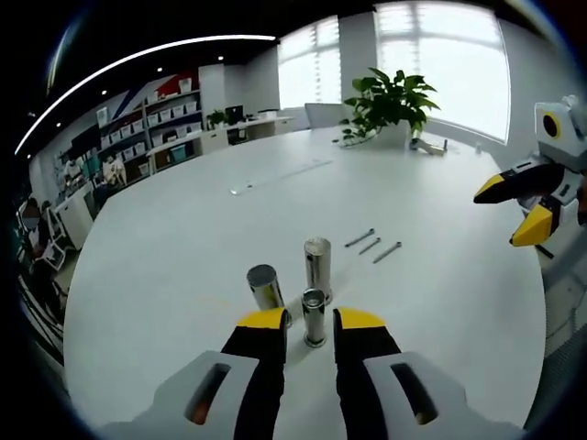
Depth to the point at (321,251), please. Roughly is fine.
About 5in
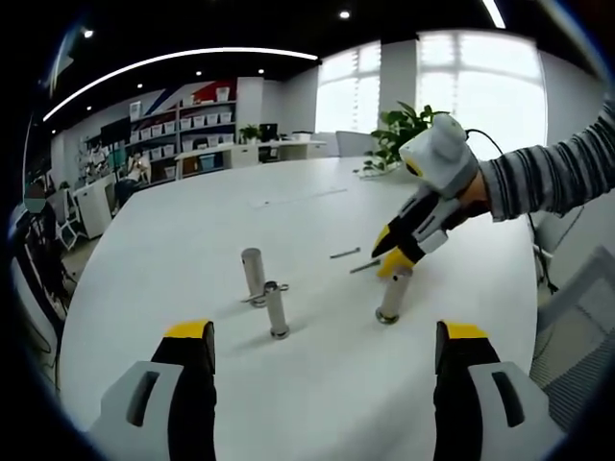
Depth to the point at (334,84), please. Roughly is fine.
About 128in
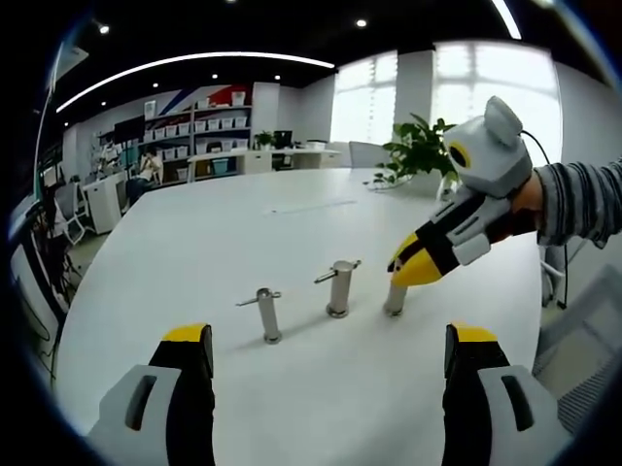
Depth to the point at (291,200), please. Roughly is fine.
About 23in
